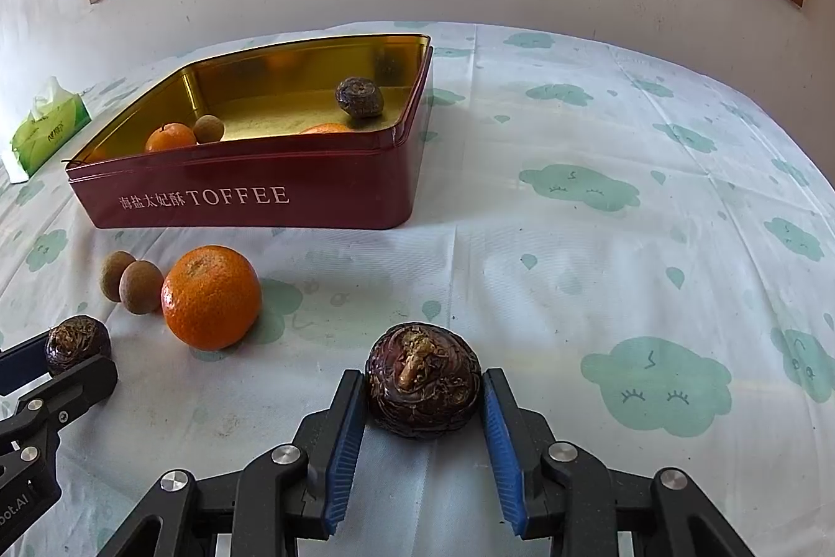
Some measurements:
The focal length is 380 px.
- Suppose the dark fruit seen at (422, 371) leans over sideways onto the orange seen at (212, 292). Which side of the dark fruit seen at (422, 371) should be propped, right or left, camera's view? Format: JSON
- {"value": "left"}
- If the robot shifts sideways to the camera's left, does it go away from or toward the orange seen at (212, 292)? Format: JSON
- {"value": "toward"}
